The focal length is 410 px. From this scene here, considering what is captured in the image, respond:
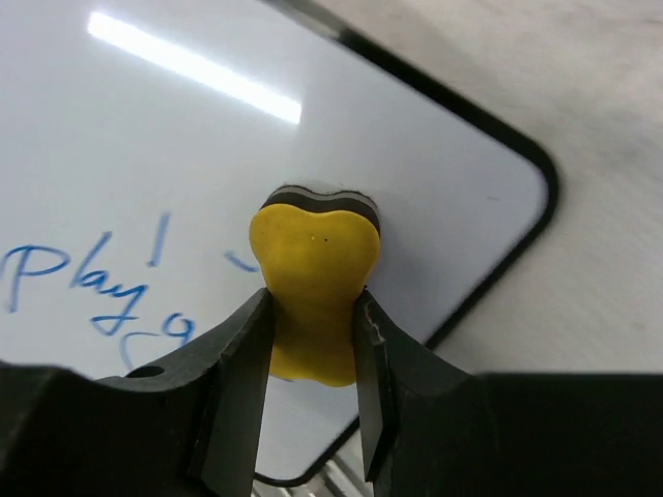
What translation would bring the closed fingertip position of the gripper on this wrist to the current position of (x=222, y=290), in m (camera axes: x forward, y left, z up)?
(0.020, 0.040, 0.002)

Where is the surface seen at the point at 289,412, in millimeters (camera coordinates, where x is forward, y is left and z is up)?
(204, 21, -80)

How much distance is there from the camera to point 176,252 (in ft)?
0.54

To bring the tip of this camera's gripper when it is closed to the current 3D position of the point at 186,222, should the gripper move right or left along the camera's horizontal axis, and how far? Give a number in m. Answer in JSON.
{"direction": "left", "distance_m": 0.050}

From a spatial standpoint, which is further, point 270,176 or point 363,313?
point 270,176

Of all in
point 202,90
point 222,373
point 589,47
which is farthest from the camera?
point 202,90

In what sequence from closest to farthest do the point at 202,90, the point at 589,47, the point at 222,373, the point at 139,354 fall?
1. the point at 222,373
2. the point at 589,47
3. the point at 202,90
4. the point at 139,354

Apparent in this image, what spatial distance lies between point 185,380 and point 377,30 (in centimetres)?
14.0

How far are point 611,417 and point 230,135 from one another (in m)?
0.14

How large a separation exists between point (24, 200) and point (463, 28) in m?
0.18

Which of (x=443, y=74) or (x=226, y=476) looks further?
(x=443, y=74)

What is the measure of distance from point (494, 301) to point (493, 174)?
0.151ft

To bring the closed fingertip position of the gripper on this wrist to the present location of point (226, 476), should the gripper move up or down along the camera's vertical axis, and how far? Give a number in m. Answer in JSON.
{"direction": "down", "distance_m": 0.028}

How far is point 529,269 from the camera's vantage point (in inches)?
5.49

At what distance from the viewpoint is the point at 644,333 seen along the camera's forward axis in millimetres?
126

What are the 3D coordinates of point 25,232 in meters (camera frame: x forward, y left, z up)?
(0.166, 0.127, 0.009)

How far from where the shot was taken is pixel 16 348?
0.19 m

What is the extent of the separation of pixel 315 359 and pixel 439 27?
0.409 feet

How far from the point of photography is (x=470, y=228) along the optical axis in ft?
0.48

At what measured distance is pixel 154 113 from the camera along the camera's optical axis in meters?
0.14

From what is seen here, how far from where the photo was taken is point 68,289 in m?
0.17

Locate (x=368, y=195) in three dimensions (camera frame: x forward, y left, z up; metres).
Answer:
(0.153, -0.014, 0.022)

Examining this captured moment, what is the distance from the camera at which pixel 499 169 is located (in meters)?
0.14

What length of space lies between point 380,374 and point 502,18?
0.12 metres

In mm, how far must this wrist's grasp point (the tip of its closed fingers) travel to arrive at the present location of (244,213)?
43

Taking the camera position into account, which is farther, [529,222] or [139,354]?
[139,354]

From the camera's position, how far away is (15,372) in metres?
0.04
